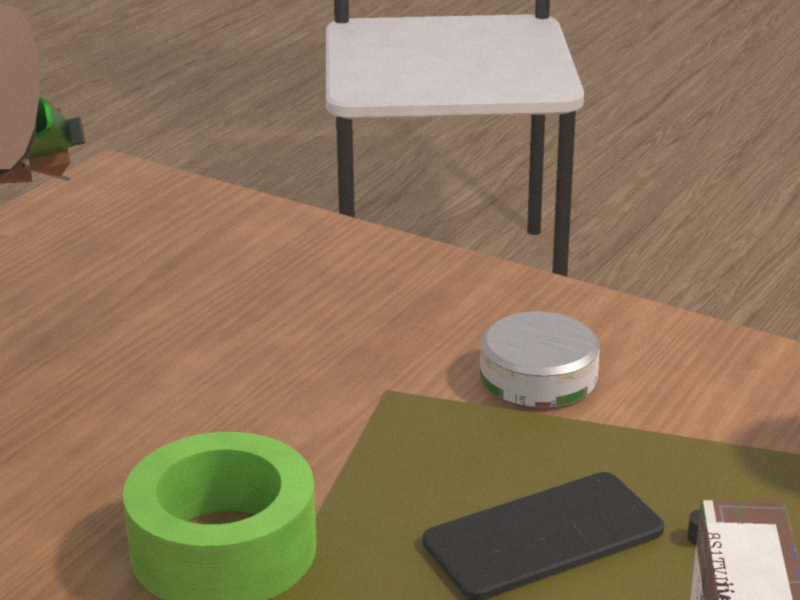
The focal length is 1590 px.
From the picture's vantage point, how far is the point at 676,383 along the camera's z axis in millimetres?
1148

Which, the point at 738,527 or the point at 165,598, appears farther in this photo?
the point at 165,598

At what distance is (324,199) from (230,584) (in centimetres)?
248.1

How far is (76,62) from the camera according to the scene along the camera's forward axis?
13.379 feet

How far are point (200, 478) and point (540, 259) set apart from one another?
85.99 inches

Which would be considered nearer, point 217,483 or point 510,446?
point 217,483

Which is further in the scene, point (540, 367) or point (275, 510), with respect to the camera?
point (540, 367)

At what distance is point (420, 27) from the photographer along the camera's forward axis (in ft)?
9.735

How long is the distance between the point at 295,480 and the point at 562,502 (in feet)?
0.570

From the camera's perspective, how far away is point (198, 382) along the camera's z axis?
115.5 cm

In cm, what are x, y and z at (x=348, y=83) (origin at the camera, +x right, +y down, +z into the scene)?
(-8.9, -37.3, 273.2)

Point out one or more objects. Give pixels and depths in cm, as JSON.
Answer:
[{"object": "can", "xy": [539, 360], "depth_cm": 111.1}]

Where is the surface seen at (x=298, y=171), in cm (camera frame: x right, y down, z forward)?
(-22.4, -28.3, 350.1)

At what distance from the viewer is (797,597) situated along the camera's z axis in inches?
25.83

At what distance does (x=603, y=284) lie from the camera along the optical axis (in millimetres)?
3051

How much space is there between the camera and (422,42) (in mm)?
2899

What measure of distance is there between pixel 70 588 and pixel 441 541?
0.227 meters

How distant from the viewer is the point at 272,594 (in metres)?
0.945
